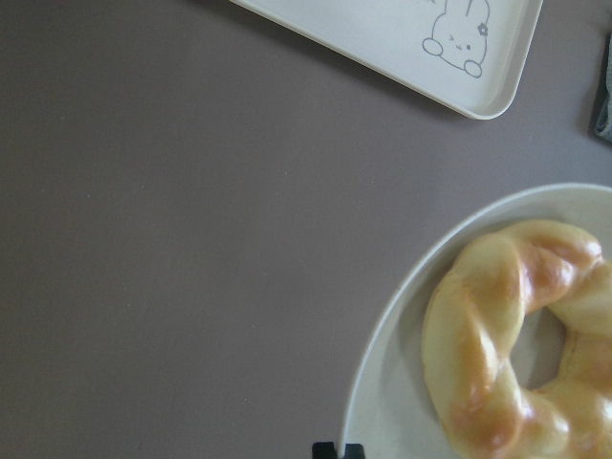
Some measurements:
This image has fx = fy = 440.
What is the distance between the camera and the point at x=401, y=293?
[A] 0.178m
[B] 0.097m
Answer:
A
hey which is further back, the point at x=540, y=91 or the point at x=164, y=392
[A] the point at x=540, y=91
[B] the point at x=164, y=392
Answer:
A
Depth check: is the point at x=484, y=97 in front of the point at x=199, y=216 from the camera's point of view?
[A] No
[B] Yes
Answer:
A
Estimate depth: the point at x=145, y=270.
[A] 0.203m
[B] 0.290m
[C] 0.413m
[D] 0.143m
Answer:
B
How far is the point at x=145, y=270 from the point at x=503, y=307?
[A] 0.219m
[B] 0.402m
Answer:
A
